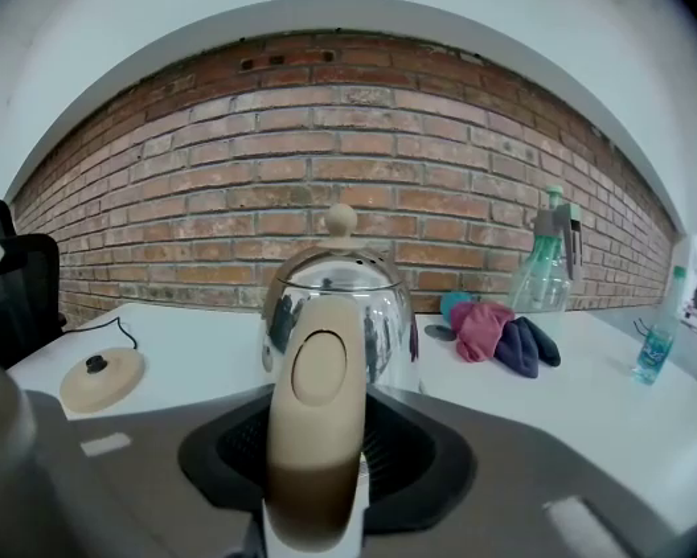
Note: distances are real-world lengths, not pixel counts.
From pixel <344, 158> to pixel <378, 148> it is 8 cm.
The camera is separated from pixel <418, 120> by 38 cm.
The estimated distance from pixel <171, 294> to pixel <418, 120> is 78 cm.
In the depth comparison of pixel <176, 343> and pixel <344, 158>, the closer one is pixel <176, 343>.
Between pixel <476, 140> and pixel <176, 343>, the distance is 80 cm.
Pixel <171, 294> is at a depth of 45 cm.
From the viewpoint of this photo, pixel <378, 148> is 40 cm away.
